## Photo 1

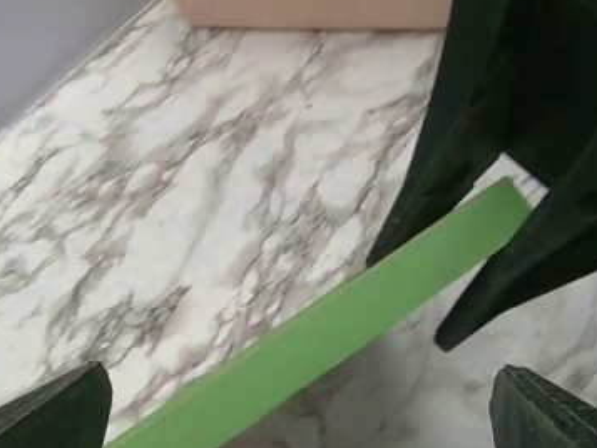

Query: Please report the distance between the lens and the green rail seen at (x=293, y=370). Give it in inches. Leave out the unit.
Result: 8.3
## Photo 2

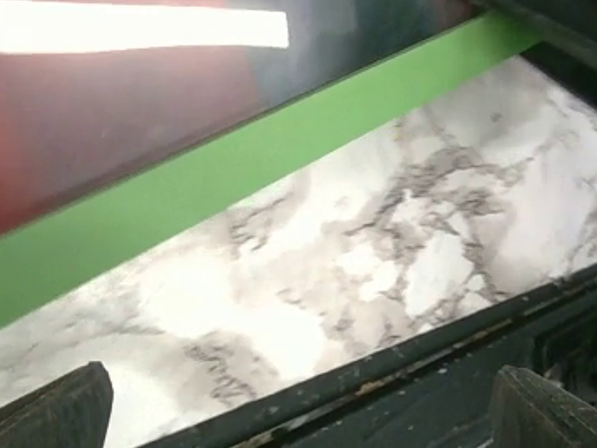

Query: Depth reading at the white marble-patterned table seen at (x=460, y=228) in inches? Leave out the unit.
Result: 13.7
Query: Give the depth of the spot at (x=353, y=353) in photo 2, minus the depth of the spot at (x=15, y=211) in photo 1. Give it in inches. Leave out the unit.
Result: -15.5
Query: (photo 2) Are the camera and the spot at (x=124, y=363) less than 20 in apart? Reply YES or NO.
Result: YES
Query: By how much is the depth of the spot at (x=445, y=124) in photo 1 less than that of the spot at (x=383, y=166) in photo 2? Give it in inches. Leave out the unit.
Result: 2.9
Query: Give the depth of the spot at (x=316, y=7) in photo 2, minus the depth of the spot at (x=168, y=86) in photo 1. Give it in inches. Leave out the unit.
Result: -19.2
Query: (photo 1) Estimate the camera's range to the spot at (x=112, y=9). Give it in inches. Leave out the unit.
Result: 32.6
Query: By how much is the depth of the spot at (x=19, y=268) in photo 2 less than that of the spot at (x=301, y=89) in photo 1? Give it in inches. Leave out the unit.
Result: 20.6
